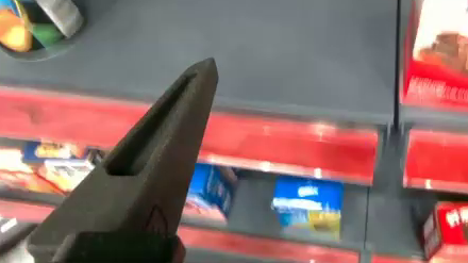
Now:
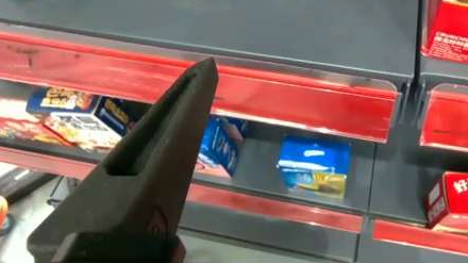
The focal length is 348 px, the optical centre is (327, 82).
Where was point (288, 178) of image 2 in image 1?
[284, 218]
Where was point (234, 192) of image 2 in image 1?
[230, 234]
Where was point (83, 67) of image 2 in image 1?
[85, 123]
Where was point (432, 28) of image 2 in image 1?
[407, 78]
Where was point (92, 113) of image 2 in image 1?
[87, 161]
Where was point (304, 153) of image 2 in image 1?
[298, 191]
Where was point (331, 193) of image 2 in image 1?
[327, 231]
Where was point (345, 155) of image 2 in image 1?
[338, 192]
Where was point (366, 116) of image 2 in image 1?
[352, 159]
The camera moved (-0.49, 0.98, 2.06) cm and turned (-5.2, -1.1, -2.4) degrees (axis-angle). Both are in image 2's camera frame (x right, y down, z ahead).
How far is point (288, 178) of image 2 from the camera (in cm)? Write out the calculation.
In image 1: (284, 218)
Lens distortion: small
With the camera's turn undone = (284, 218) rotated by (5.2, 1.1, 2.4) degrees = (287, 181)
Disparity in y = 181 - 178 = 3 px, too small to triangulate
Depth: about 52.4 cm
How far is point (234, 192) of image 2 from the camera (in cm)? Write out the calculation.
In image 1: (230, 234)
Lens distortion: small
With the camera's turn undone = (230, 234) rotated by (5.2, 1.1, 2.4) degrees = (235, 193)
Disparity in x = 235 - 234 = 1 px, too small to triangulate
Depth: about 58.7 cm
